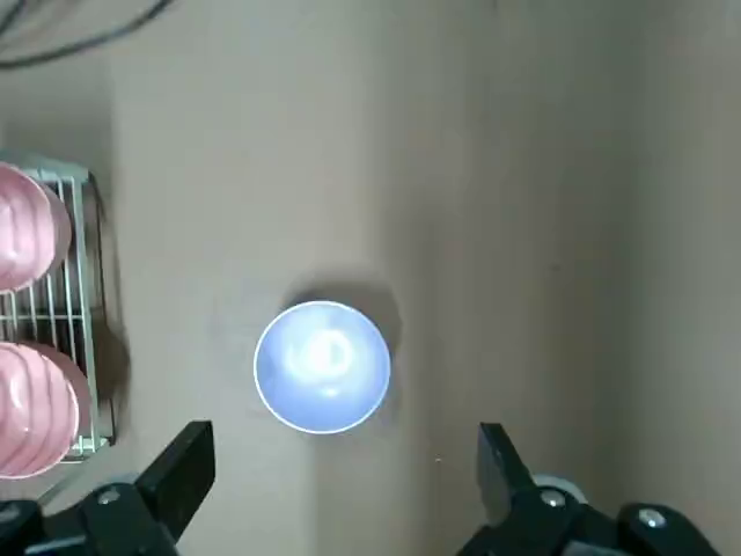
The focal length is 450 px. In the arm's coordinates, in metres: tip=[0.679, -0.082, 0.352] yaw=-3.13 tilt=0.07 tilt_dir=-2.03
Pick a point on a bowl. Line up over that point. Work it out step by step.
Bowl: pixel (322, 358)
Where the gripper would land: (360, 313)
Gap right in the image ≈ -0.043 m
Gap up in the image ≈ -0.053 m
Image right, in the arm's axes = (cos(yaw), sin(yaw)) = (cos(-3.13), sin(-3.13)) = (-1.000, -0.012)
Image up, in the arm's axes = (-sin(yaw), cos(yaw)) = (0.012, -1.000)
Move = gap right × image right + gap up × image up = -0.043 × (-1.000, -0.012) + (-0.053) × (0.012, -1.000) = (0.042, 0.054) m
Goal = tip + move = (0.679, -0.082) + (0.042, 0.054) = (0.721, -0.028) m
Length of the move = √(0.042² + 0.054²) = 0.068 m
Lined up already (within 0.02 m)? 0.068 ≥ 0.02, so no
